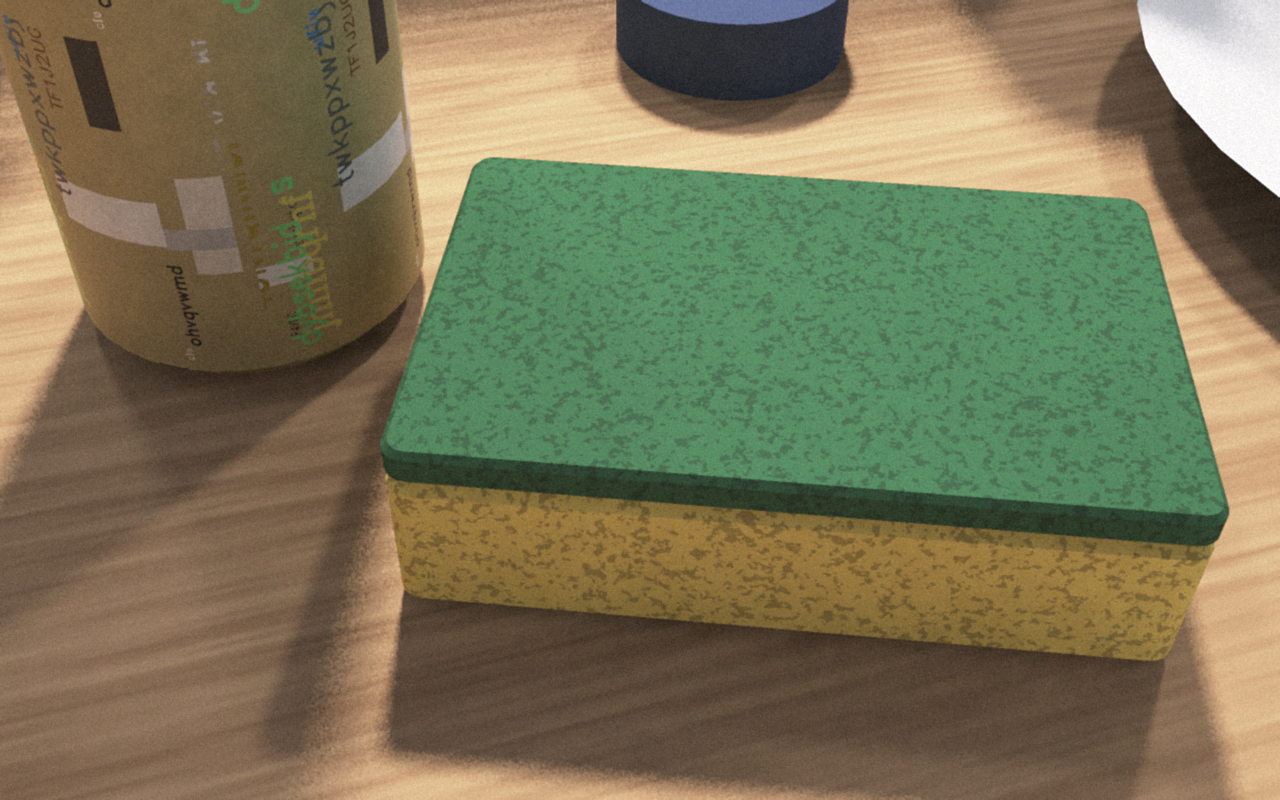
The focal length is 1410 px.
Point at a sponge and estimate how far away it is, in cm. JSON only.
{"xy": [805, 410], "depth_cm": 19.8}
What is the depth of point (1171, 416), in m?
0.20
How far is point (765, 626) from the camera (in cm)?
20.7
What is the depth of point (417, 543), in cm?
20.2
